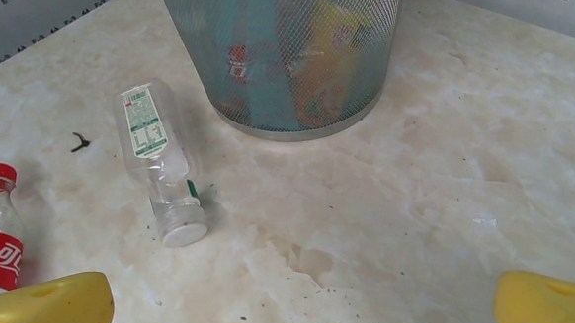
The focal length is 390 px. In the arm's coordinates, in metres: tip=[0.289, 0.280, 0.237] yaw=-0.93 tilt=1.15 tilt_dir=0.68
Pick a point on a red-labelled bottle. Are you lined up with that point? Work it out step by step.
Red-labelled bottle: at (5, 233)
Spot straight below the gripper: below the picture
Offset right in the picture ≈ -0.260 m
Offset up in the picture ≈ 0.114 m
Picture right, in the arm's axes = (cos(yaw), sin(yaw)) = (cos(-0.93), sin(-0.93)) = (0.598, -0.802)
Picture up, in the arm's axes = (-sin(yaw), cos(yaw)) = (0.802, 0.598)
Move = offset right × picture right + offset up × picture up = -0.260 × (0.598, -0.802) + 0.114 × (0.802, 0.598) = (-0.064, 0.277) m
New position = tip + move = (0.289, 0.280) + (-0.064, 0.277) = (0.225, 0.557) m
Distance to move = √((-0.064)² + 0.277²) = 0.284 m
Lined up (within 0.02 m)? 0.284 ≥ 0.02, so no
